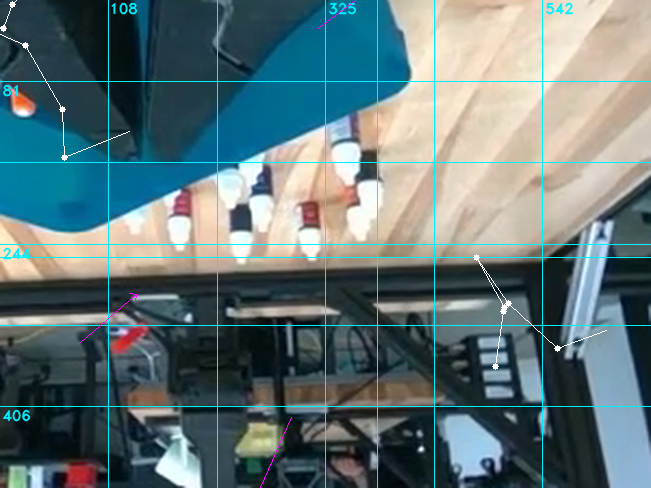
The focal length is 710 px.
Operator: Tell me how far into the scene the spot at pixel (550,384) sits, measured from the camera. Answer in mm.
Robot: 794mm
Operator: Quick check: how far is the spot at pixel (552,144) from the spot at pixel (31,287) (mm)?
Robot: 538mm
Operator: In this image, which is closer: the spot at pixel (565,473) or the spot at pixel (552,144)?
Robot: the spot at pixel (552,144)
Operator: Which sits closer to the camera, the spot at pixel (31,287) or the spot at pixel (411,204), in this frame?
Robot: the spot at pixel (411,204)
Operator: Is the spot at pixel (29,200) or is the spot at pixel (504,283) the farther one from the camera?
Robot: the spot at pixel (504,283)
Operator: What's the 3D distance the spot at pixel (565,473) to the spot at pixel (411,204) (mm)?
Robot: 337mm
